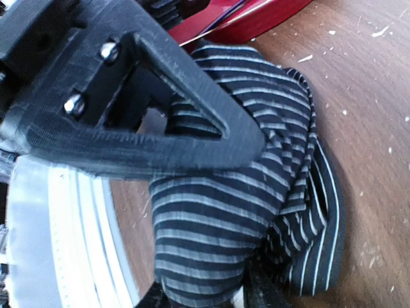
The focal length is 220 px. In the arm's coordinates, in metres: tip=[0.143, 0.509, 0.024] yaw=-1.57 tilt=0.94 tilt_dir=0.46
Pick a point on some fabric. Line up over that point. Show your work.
Fabric: at (218, 211)
Spot straight below the gripper: (224, 266)
Error right in the picture ~ 0.023 m (measured parallel to the ground, though from here the point appears left of the landing spot)
Error up in the picture ~ 0.023 m
Picture right, in the arm's axes = (cos(yaw), sin(yaw)) = (cos(-1.57), sin(-1.57)) = (0.001, -1.000)
Picture up, in the arm's axes = (-sin(yaw), cos(yaw)) = (1.000, 0.001)
Move = error right * picture right + error up * picture up = 0.023 * (0.001, -1.000) + 0.023 * (1.000, 0.001) = (0.023, -0.023) m
New position = tip + move = (0.143, 0.509) + (0.023, -0.023) = (0.166, 0.486) m
Length of the move = sqrt(0.023**2 + (-0.023)**2) = 0.033 m
Lined up already (within 0.02 m)? 0.033 >= 0.02, so no
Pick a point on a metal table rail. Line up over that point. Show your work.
Metal table rail: at (57, 231)
Spot straight below the gripper: (224, 266)
Error right in the picture ~ -0.220 m
Error up in the picture ~ 0.012 m
Picture right, in the arm's axes = (cos(yaw), sin(yaw)) = (cos(-1.57), sin(-1.57)) = (0.001, -1.000)
Picture up, in the arm's axes = (-sin(yaw), cos(yaw)) = (1.000, 0.001)
Move = error right * picture right + error up * picture up = -0.220 * (0.001, -1.000) + 0.012 * (1.000, 0.001) = (0.012, 0.220) m
New position = tip + move = (0.143, 0.509) + (0.012, 0.220) = (0.155, 0.729) m
Length of the move = sqrt(0.012**2 + 0.220**2) = 0.220 m
Lined up already (within 0.02 m)? 0.220 >= 0.02, so no
